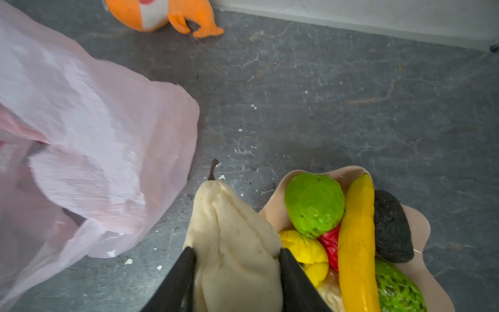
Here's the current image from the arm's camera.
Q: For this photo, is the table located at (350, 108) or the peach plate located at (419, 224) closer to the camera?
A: The peach plate is closer.
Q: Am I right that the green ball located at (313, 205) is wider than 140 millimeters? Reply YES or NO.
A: NO
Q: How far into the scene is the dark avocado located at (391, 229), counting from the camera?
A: It's about 20.9 centimeters away.
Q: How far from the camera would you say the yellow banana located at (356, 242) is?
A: Maybe 19.4 centimeters.
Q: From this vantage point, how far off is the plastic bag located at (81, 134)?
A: About 13.3 centimeters from the camera.
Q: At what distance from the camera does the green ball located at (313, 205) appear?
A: 20.1 centimeters, roughly.
